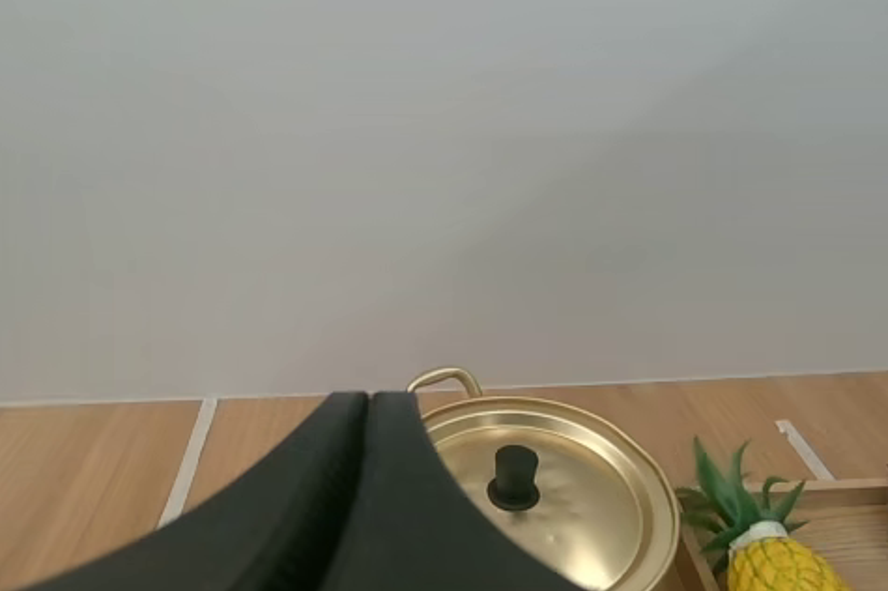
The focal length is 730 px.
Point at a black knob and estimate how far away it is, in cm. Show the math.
Pixel: (515, 490)
Edges: (514, 446), (514, 509)
Span in the image = 509 - 446 = 63 px
True span ≈ 3.3 cm
Depth = focal length · true span / span in the image = 730 · 3.3 / 63 = 38.2 cm
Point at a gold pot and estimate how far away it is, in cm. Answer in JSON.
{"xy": [559, 477], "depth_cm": 40.0}
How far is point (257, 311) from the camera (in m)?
0.557
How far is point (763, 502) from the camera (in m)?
0.409
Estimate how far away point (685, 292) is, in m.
0.577
